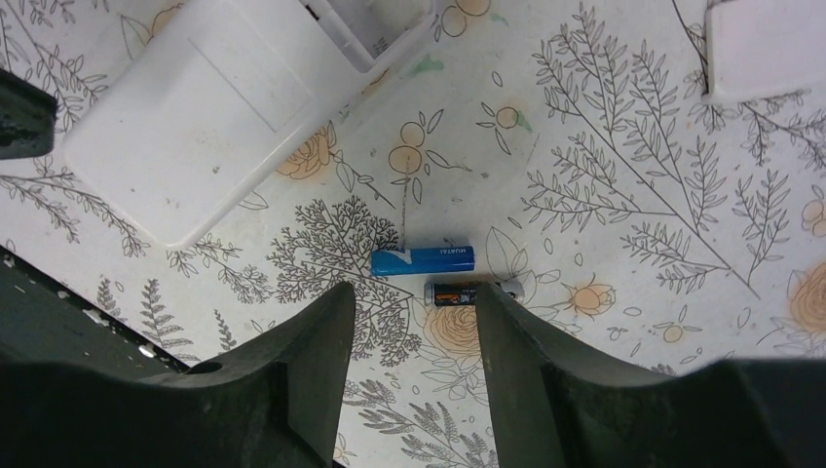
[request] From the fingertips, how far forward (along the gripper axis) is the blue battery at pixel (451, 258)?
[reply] 0.021 m
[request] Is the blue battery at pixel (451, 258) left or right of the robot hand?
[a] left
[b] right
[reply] b
